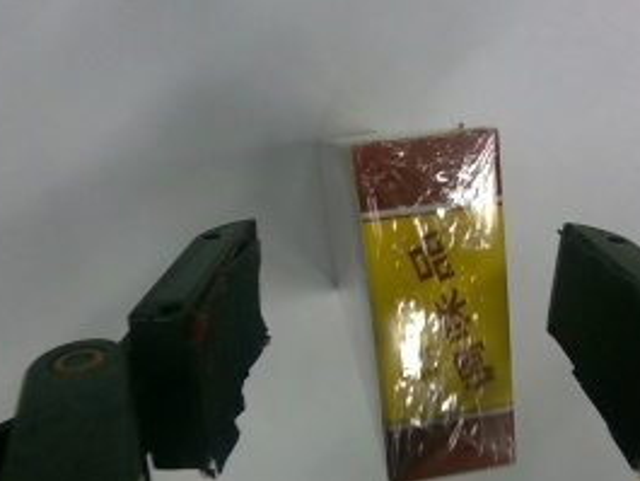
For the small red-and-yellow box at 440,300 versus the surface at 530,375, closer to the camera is the small red-and-yellow box at 440,300.
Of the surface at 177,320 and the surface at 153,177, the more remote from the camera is the surface at 153,177.
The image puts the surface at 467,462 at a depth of 3 in.
